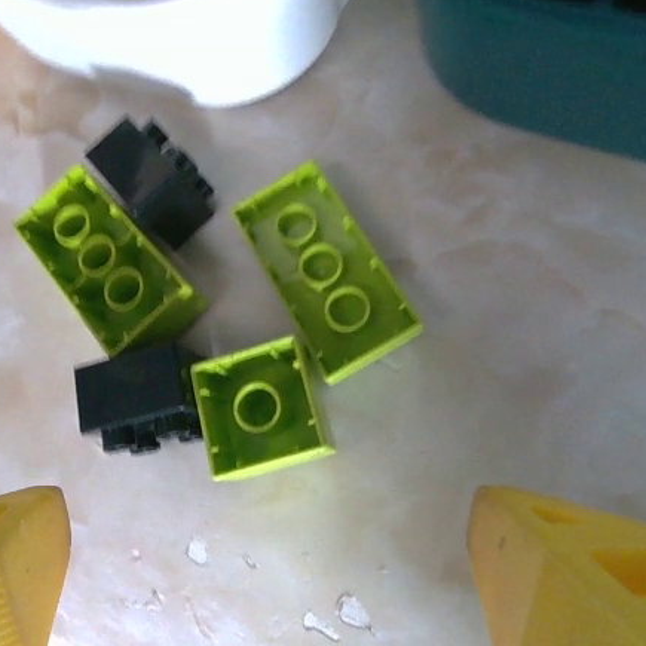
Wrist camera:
I want to know the distance between the gripper fingertips and the lime plastic brick located at [263, 423].
About 0.066m
How far must the arm move sideways so the gripper is aligned with the lime green lego located at [352, 315]?
0.025m to the right
Quick one: lateral offset from the jaws to the small black plastic brick located at [158, 181]?
0.033m to the left
fingertips to the white rounded plastic tray located at [233, 36], full move in tool frame pls
0.009m to the left, 0.067m up, 0.115m forward
